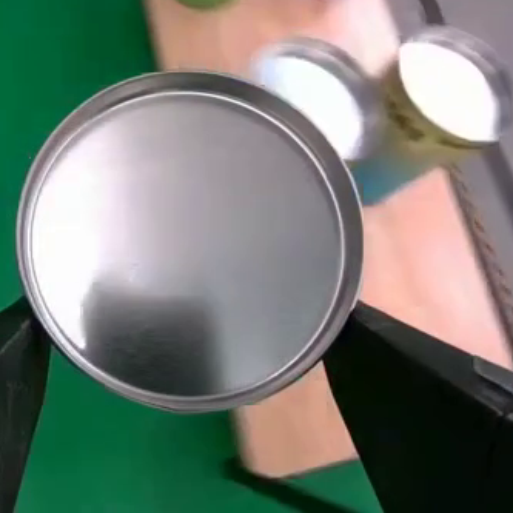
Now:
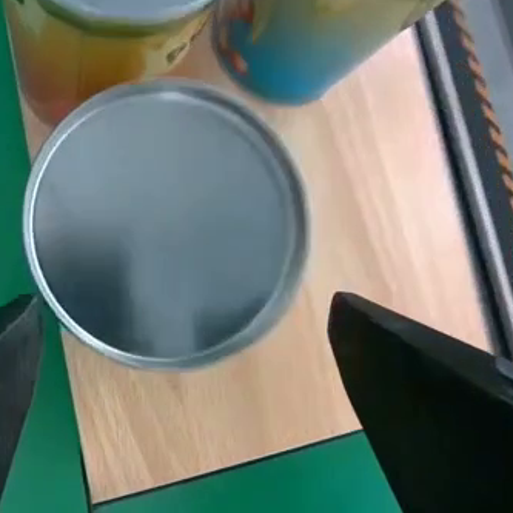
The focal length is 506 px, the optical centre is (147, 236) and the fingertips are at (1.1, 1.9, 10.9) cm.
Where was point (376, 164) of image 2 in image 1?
[422, 241]
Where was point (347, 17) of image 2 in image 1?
[415, 156]
